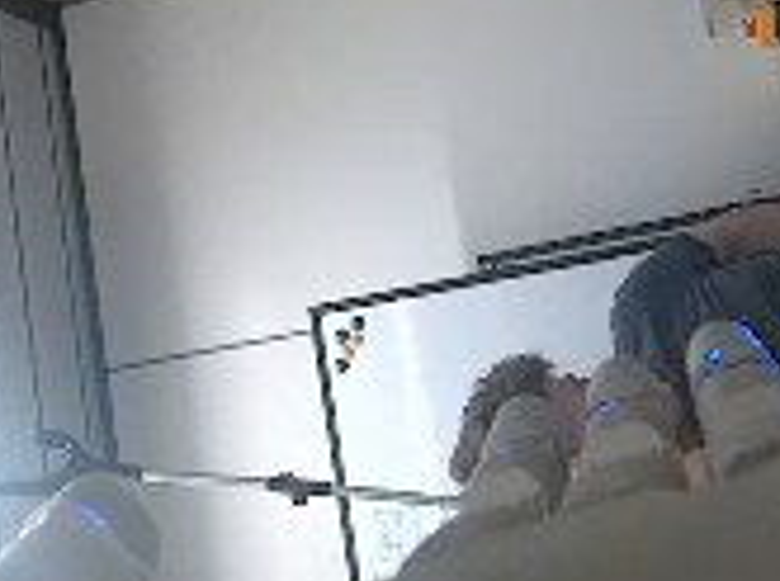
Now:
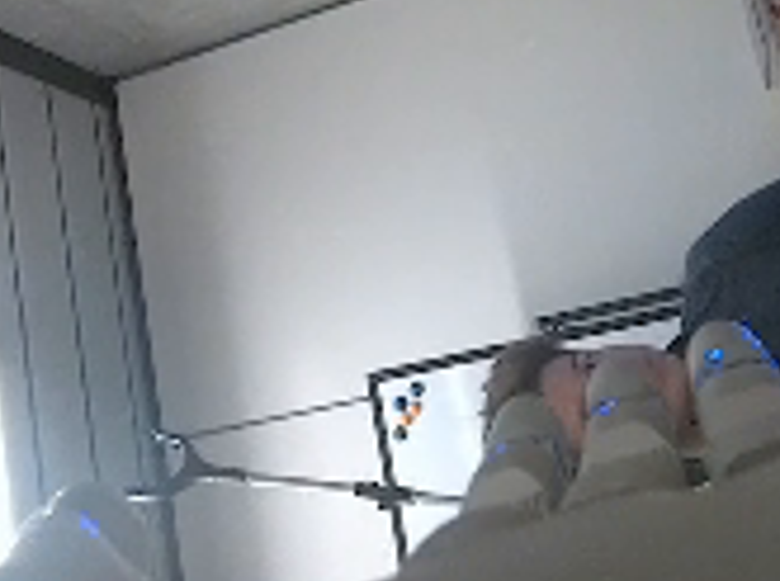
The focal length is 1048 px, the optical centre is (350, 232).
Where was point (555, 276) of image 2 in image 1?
[498, 215]
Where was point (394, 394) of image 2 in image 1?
[335, 328]
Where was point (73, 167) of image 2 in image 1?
[16, 93]
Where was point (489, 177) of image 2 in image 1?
[435, 115]
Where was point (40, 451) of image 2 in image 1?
out of view
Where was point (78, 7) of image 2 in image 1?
out of view
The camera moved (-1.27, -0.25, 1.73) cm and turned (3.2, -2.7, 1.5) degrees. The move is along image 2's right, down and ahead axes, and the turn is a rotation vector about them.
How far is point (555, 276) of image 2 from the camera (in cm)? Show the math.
Match in image 1: (498, 215)
Lens distortion: small
Corrected for the turn = (498, 215) rotated by (-3.2, 2.7, -1.5) degrees = (549, 269)
Parallax in y = 269 - 276 = -7 px, too small to triangulate
Depth by eye: about 230.2 cm
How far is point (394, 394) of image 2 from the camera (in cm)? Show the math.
Match in image 1: (335, 328)
Lens distortion: small, but non-square pixels can throw off triangulation
Depth by eye: about 207.5 cm
